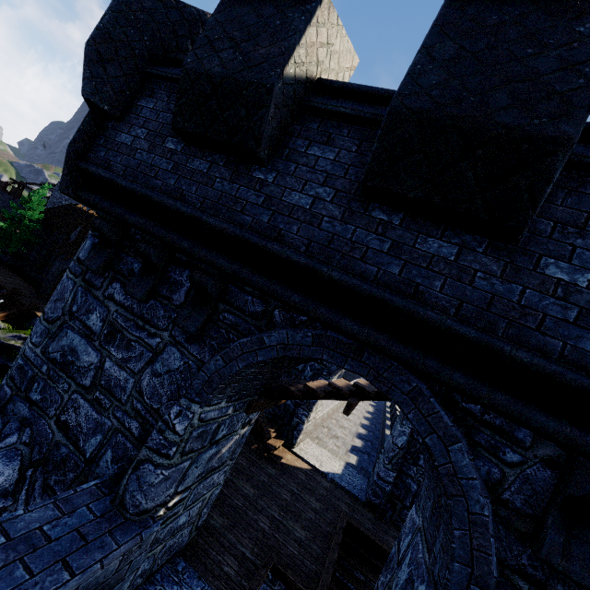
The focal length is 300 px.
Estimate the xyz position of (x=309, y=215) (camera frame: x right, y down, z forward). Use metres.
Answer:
(0.15, -0.84, 3.10)

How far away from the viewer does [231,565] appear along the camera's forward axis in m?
5.14

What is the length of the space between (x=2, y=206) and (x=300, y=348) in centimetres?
6532

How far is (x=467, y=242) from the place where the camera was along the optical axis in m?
2.58

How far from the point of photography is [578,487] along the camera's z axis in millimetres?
2193

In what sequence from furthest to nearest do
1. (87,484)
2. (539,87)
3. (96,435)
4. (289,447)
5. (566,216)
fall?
(289,447), (96,435), (87,484), (566,216), (539,87)

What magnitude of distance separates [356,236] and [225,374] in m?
2.12

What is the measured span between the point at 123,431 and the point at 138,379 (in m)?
0.66

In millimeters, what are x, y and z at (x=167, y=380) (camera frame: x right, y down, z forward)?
(-1615, 1079, 3732)

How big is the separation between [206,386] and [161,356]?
0.82 m

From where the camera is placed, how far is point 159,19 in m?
4.36

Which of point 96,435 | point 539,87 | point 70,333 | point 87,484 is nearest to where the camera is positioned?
point 539,87

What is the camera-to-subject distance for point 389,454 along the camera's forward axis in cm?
962

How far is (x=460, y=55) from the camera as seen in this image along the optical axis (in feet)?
7.96

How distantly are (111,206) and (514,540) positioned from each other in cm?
572

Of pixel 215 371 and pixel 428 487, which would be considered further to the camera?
pixel 428 487

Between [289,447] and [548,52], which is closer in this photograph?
[548,52]

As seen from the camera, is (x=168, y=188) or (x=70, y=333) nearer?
(x=168, y=188)

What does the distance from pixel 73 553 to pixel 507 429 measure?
13.4 feet

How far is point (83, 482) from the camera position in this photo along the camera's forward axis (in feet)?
12.3

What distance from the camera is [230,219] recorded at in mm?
3387

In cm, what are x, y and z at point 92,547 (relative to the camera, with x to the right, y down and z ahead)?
(-194, 242, 283)

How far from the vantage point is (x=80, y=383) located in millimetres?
4133
